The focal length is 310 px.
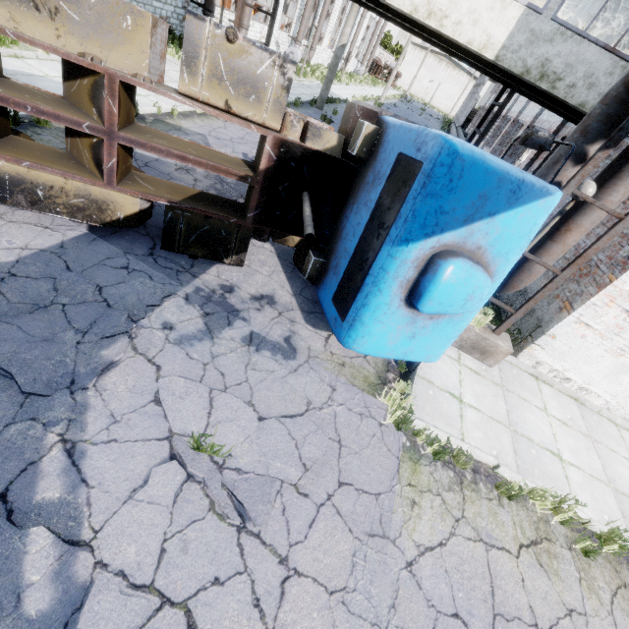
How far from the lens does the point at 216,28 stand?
3.79 meters

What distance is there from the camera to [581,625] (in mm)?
3631

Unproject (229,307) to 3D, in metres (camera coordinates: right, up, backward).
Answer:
(-1.34, 0.12, -4.95)

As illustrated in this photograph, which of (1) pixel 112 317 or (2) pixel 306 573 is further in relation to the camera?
(1) pixel 112 317

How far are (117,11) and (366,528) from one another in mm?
6478

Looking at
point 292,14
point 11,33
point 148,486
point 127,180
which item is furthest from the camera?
point 292,14

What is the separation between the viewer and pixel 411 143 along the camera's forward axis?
361 cm

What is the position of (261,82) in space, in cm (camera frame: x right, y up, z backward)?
(-70, 309, -419)

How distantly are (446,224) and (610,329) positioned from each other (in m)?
5.29

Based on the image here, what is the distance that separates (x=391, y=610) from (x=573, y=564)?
292 centimetres

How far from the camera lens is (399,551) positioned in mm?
3424

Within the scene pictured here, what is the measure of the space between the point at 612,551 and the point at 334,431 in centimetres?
421

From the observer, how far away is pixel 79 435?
3033 millimetres

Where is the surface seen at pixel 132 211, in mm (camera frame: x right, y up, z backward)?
(-2896, 1632, -4996)

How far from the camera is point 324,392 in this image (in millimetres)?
4516

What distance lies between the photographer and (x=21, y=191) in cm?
436

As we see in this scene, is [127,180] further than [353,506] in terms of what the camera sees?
Yes

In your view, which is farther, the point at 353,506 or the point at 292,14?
the point at 292,14

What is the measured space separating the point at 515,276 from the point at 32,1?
27.3 ft

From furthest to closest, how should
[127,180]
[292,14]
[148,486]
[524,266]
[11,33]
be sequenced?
[292,14] > [524,266] > [127,180] > [11,33] > [148,486]

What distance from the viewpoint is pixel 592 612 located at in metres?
3.79

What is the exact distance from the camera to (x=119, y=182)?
4.52 m

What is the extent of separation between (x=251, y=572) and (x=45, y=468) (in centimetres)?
204
